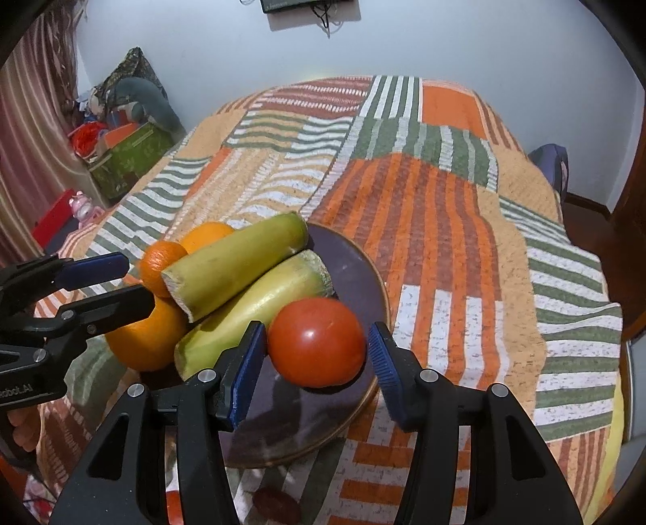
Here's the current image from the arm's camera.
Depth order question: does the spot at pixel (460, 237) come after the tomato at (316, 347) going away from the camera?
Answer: yes
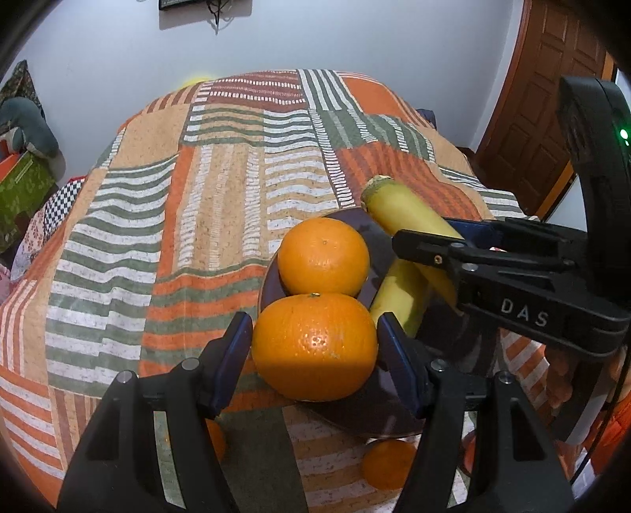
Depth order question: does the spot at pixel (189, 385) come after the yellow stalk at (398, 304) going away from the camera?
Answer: no
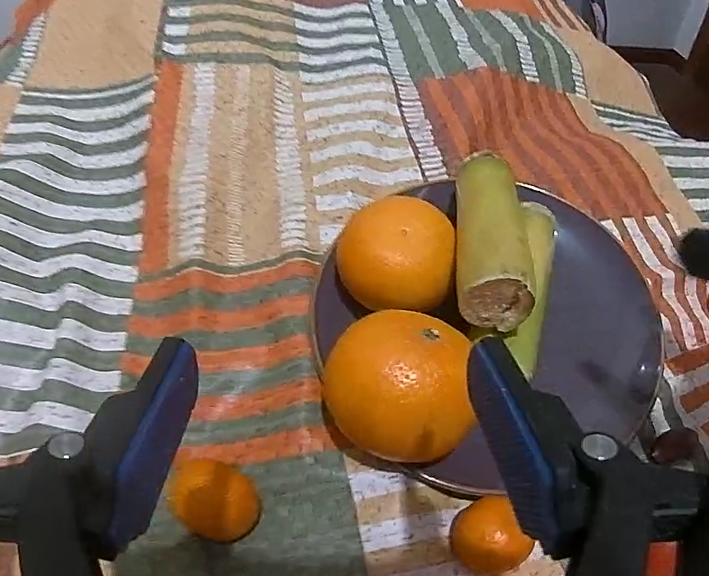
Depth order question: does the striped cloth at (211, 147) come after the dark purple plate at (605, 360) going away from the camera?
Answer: yes
